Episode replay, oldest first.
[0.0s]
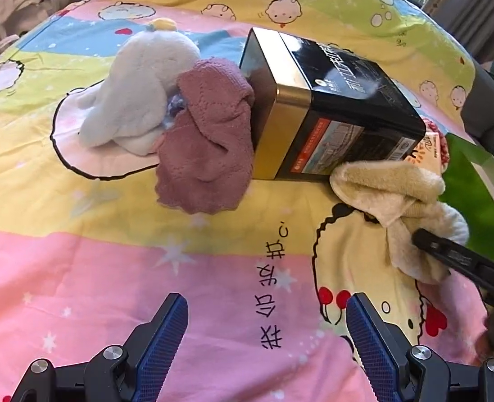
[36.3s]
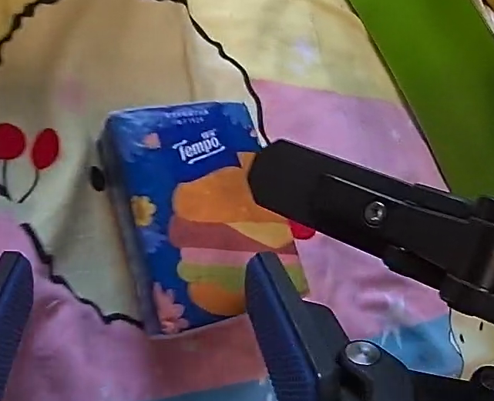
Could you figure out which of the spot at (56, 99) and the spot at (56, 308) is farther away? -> the spot at (56, 99)
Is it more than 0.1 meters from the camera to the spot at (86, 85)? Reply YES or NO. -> YES
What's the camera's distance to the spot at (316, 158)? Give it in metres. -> 0.12 meters
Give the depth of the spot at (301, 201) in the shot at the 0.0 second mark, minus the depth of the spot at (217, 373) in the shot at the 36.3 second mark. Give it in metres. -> 0.08 meters
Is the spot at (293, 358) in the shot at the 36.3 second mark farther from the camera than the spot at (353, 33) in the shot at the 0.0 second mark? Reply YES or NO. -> NO
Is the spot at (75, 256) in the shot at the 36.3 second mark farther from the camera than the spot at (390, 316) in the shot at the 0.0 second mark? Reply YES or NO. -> NO
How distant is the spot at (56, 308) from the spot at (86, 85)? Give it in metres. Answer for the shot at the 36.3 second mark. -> 0.09 meters
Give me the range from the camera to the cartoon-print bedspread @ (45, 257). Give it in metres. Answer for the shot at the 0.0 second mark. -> 0.14 meters
